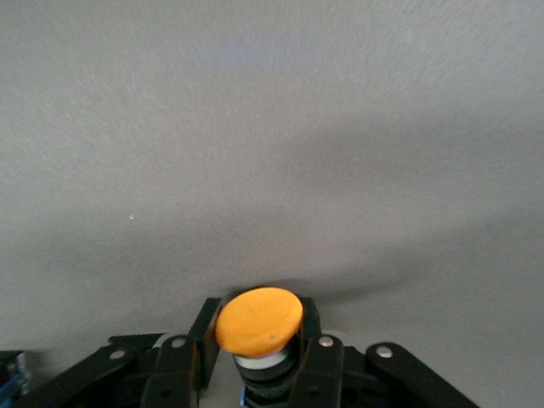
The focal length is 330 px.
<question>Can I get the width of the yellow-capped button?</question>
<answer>roughly 1.5 inches</answer>
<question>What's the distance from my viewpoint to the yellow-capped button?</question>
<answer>roughly 5.6 inches</answer>
